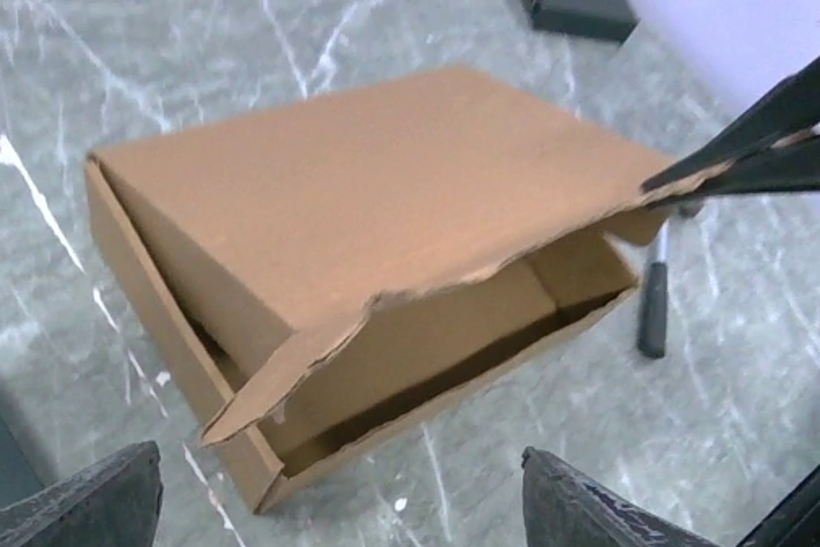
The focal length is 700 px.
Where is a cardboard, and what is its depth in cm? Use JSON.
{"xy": [358, 252], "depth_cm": 27.9}
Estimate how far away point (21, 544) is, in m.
0.090
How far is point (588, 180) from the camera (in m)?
0.335
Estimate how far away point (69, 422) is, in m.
0.342
